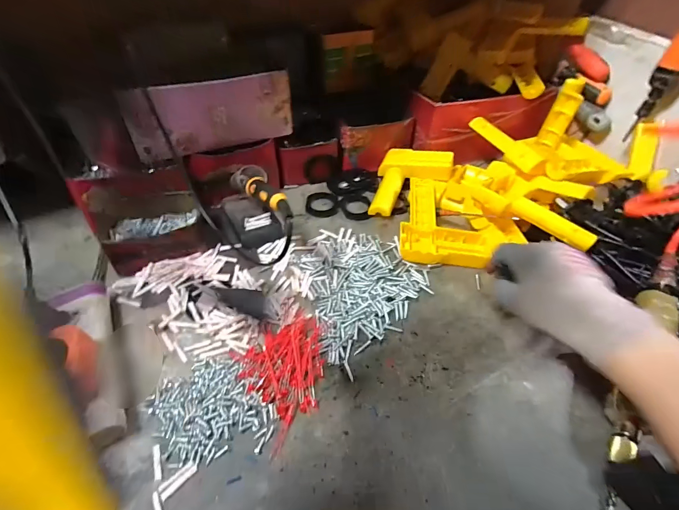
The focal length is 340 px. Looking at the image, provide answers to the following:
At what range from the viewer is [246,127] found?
18.42 inches

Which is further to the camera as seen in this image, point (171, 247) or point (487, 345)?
point (171, 247)

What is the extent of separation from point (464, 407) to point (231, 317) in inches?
9.89

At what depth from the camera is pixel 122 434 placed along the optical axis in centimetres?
28.8

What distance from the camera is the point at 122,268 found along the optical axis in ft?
1.368

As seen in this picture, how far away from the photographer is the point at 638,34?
0.500 metres

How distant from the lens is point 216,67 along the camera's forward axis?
0.552 m

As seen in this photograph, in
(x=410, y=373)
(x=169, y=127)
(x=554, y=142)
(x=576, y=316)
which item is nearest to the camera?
(x=576, y=316)

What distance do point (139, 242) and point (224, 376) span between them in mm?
191

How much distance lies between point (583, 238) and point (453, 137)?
25.8cm

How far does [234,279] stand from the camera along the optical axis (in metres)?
0.415

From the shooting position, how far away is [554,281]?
275 mm

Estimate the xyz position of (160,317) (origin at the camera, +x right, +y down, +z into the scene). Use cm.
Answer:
(-19.8, 6.9, 37.9)

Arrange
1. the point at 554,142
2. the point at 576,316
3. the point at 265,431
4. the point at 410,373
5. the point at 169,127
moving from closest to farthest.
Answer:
1. the point at 576,316
2. the point at 265,431
3. the point at 410,373
4. the point at 169,127
5. the point at 554,142

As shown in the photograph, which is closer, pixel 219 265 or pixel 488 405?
pixel 488 405

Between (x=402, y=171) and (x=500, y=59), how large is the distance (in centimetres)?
25.9

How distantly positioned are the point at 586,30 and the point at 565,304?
0.549 metres

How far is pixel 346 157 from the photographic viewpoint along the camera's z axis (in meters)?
0.572

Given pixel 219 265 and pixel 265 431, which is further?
pixel 219 265

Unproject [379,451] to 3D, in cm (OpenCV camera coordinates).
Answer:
(3.4, 16.8, 29.3)

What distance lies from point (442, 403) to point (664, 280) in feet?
0.876

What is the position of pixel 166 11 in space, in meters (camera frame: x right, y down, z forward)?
(-0.258, -0.362, 0.510)

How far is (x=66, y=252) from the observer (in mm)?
456
